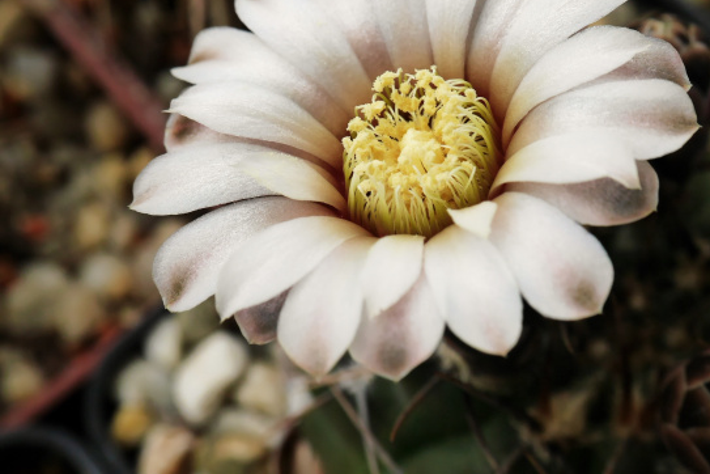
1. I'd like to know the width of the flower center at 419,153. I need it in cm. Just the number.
1.3
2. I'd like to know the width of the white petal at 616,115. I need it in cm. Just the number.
0.6
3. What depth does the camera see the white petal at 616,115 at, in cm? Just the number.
9.7
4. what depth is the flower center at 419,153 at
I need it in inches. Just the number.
4.4
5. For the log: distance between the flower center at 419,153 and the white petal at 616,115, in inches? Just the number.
0.9
